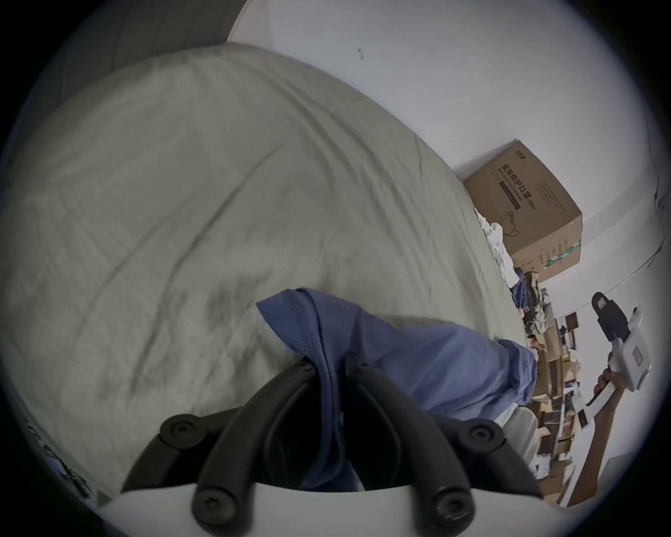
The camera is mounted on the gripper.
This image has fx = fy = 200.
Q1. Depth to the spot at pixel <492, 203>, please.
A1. about 80.3 cm

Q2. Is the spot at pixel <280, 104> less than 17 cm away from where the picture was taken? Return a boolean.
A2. false

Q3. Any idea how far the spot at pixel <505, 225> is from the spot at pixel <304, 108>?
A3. about 98.0 cm

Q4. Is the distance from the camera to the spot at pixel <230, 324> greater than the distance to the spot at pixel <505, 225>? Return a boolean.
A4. false

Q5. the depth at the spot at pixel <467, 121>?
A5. about 68.8 cm

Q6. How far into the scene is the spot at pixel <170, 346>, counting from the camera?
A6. about 8.2 cm

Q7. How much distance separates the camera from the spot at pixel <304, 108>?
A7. about 27.0 cm

